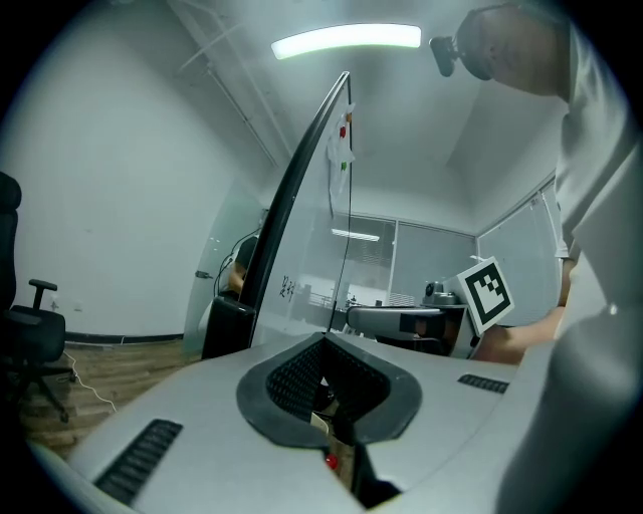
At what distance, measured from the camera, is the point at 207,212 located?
1660mm

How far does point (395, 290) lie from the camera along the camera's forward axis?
179.2 cm

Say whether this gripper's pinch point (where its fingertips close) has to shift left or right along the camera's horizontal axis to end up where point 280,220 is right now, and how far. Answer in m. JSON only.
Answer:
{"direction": "left", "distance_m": 0.047}

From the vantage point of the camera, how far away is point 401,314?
149 millimetres

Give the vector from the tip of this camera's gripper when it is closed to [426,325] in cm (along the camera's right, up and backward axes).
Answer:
(10.6, -1.9, -2.8)

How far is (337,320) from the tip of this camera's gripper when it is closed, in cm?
190.5

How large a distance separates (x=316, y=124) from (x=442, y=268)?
7.449ft

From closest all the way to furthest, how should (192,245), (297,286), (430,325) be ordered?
(430,325) → (297,286) → (192,245)

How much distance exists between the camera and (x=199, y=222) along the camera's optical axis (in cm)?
157.9

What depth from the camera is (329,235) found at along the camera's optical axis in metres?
0.411

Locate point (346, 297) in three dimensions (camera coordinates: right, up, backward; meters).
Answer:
(0.322, -0.503, -1.913)

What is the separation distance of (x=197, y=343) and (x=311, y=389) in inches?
96.81

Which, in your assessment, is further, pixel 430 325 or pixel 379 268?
pixel 379 268

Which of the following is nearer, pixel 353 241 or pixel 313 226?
pixel 313 226

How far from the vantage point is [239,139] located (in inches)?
72.12

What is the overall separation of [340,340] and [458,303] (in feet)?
0.477

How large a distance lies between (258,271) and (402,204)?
7.889 feet

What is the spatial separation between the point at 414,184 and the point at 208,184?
9.802ft

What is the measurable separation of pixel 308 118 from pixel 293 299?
283.7cm

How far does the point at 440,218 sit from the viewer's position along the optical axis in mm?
1843

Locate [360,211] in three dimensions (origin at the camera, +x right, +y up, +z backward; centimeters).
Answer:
(56.5, 69.3, -210.7)

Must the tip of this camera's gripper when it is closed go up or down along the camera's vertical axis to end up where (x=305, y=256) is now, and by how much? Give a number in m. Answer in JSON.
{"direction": "up", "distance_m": 0.057}

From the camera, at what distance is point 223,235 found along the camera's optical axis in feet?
6.321

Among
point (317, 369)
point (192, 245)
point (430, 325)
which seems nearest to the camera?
point (317, 369)

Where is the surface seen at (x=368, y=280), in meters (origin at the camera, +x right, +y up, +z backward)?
(0.607, -0.281, -1.897)

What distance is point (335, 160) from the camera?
29.8cm
